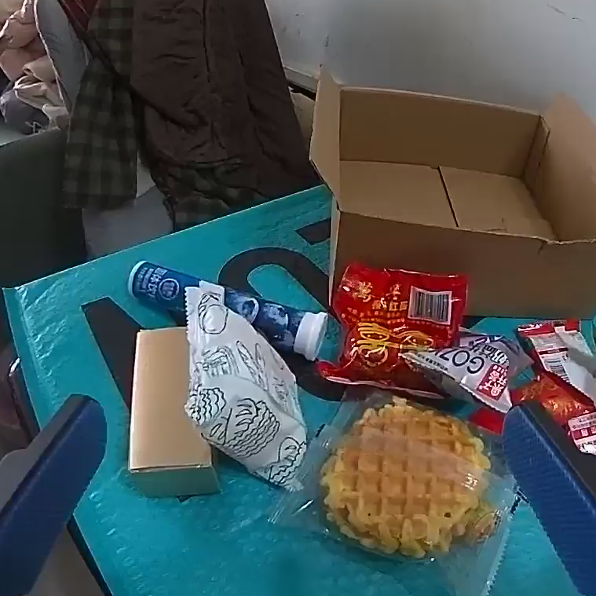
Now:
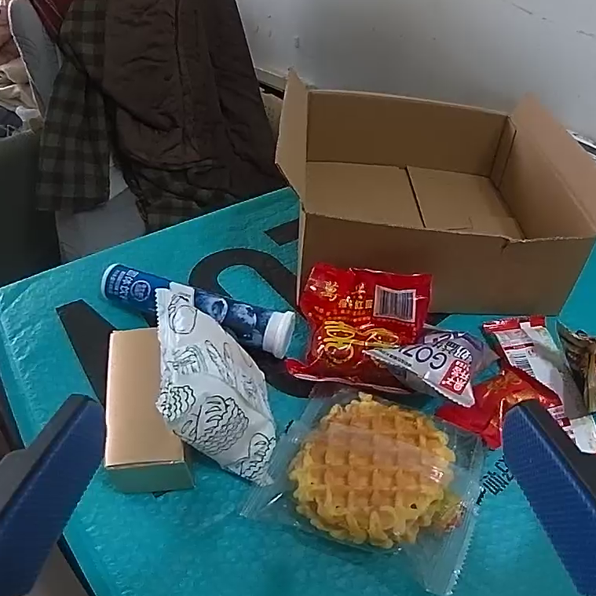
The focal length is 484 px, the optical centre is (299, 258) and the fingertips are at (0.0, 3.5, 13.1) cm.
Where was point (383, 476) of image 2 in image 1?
[417, 483]
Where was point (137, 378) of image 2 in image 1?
[164, 379]
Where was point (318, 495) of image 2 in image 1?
[350, 502]
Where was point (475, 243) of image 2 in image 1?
[511, 245]
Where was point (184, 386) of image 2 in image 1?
[214, 388]
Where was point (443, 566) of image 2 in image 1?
[475, 576]
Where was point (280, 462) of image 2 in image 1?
[310, 468]
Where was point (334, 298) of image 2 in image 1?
[368, 299]
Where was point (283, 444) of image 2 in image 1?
[314, 448]
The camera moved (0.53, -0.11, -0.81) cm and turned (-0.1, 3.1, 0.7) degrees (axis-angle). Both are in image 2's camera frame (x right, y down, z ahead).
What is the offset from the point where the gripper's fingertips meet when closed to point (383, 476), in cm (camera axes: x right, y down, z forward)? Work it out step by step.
Same point in image 1: (417, 483)
Lens distortion: too large to triangulate
Estimated depth ≈ 23.2 cm
Right of the camera ≈ 4.4 cm
Down from the camera ≈ 11.4 cm
Offset = (right, down, depth) − fingertips = (4.4, 11.4, 23.2) − (0.0, 3.5, 13.1) = (4.4, 7.9, 10.1) cm
Between the fingers? no
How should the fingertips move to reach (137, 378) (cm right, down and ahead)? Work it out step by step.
Same point in image 1: (164, 379)
Lens distortion: too large to triangulate
Estimated depth ≈ 26.6 cm
Right of the camera ≈ -9.5 cm
Down from the camera ≈ 7.0 cm
Offset = (right, down, depth) − fingertips = (-9.5, 7.0, 26.6) − (0.0, 3.5, 13.1) = (-9.5, 3.5, 13.5) cm
Between the fingers? no
